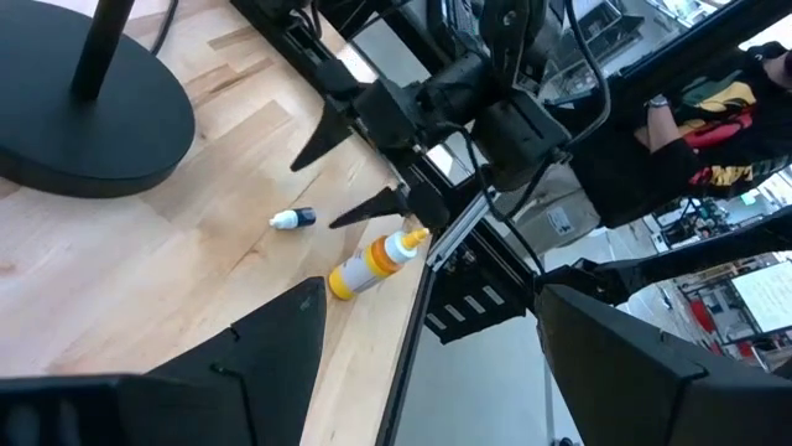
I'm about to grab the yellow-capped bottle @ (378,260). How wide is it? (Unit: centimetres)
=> 3.2
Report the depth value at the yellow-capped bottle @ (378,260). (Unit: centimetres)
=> 35.6
